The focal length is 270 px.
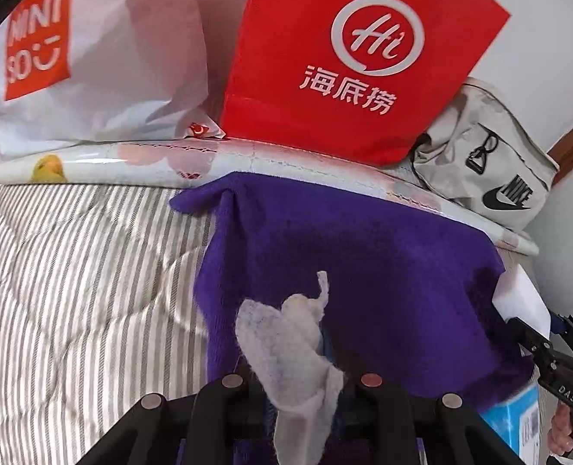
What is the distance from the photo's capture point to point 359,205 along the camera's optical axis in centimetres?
22.7

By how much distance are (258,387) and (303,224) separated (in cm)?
15.6

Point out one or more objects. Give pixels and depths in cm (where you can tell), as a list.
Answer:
- white Miniso bag [88,58]
- crumpled white wipe [294,365]: 8.2 cm
- red Haidilao bag [356,49]: 18.9 cm
- purple cloth [348,274]: 21.8 cm
- rolled patterned sheet [140,159]: 18.5 cm
- striped bedding [80,274]: 15.3 cm

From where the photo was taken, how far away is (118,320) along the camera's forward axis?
14.8 centimetres

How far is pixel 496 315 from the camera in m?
0.237

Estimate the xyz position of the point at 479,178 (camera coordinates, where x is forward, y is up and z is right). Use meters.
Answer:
(0.285, 0.082, 0.258)

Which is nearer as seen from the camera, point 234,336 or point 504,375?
point 234,336

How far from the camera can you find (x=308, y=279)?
20.4 centimetres

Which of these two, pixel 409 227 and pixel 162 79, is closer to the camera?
pixel 162 79

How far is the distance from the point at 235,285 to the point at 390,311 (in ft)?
0.445

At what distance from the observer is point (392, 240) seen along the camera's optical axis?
0.814ft

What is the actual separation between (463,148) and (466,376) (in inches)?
10.91

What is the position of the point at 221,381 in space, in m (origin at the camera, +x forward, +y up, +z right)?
(0.073, -0.047, -0.022)

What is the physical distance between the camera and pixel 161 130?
20.1cm

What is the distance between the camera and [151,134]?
0.196 metres

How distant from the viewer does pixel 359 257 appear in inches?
9.07

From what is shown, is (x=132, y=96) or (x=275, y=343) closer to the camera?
(x=275, y=343)

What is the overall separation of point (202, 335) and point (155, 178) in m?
0.128
